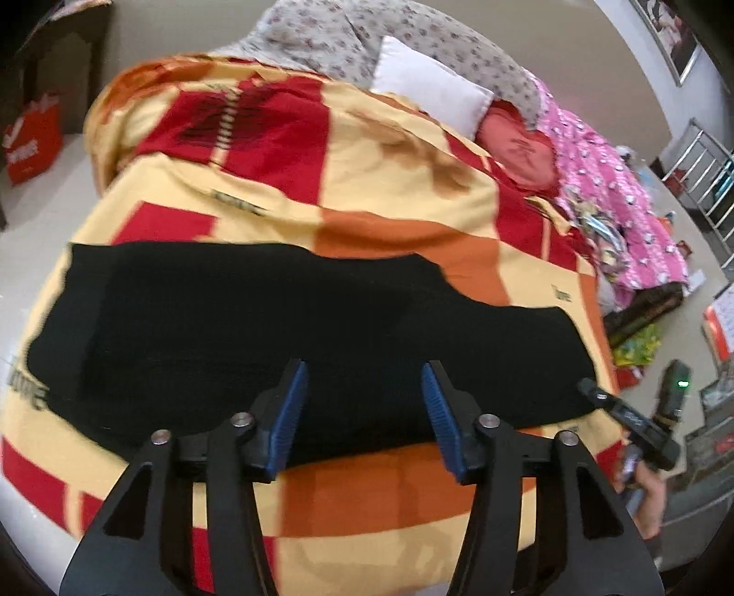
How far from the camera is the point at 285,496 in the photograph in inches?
5.24

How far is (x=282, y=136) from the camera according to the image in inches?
10.92

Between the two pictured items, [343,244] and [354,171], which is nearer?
[343,244]

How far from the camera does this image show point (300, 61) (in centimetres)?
62.6

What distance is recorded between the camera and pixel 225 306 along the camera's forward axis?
157 millimetres

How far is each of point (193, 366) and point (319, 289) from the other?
96 mm

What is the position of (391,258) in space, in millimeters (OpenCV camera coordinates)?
(25, -37, 253)

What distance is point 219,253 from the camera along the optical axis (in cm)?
16.9

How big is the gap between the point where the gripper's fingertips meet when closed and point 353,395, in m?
0.045

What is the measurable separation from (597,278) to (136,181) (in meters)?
1.056

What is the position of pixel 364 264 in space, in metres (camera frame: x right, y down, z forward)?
(0.000, -0.030, 0.238)

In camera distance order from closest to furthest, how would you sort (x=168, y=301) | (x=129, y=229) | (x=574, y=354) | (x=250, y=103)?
1. (x=168, y=301)
2. (x=129, y=229)
3. (x=250, y=103)
4. (x=574, y=354)

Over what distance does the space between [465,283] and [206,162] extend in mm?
318

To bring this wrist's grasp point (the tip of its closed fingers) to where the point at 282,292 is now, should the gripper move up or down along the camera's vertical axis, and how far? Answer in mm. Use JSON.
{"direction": "up", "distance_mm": 40}

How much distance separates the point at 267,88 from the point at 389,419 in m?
0.373

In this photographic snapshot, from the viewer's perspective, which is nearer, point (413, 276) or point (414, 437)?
point (414, 437)

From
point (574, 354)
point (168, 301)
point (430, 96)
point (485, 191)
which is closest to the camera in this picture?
point (168, 301)

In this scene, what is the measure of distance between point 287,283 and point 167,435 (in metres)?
0.128

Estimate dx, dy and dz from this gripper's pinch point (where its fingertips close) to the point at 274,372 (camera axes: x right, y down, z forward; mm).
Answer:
(-52, 8, 26)

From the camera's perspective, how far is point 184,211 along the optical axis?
204 millimetres

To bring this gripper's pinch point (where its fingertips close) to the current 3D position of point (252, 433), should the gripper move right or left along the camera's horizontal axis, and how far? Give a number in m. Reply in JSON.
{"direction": "left", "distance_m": 0.031}

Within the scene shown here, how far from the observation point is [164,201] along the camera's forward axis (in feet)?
0.659

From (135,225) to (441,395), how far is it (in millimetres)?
257

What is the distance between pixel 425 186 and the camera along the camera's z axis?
1.096 ft

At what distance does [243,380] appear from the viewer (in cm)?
14.6

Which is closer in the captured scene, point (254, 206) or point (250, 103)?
point (254, 206)

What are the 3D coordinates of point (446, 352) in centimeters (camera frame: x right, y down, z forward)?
(6.5, 4.1, 21.3)
